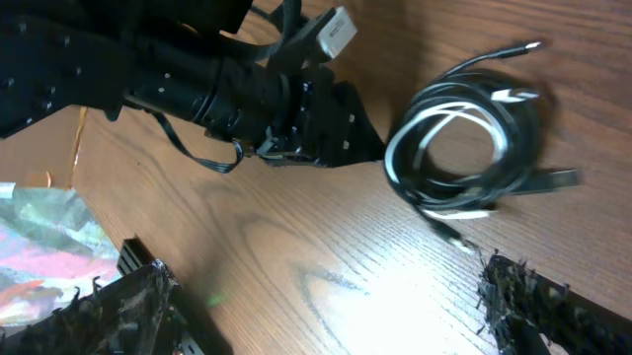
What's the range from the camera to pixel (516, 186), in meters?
approximately 0.236 m
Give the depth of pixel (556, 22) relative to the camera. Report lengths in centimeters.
approximately 23.0 cm
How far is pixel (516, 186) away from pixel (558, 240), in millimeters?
approximately 45 mm
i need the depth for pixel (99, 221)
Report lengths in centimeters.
approximately 67.8 cm
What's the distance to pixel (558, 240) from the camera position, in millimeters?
approximately 224 mm
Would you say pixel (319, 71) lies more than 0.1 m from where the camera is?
yes
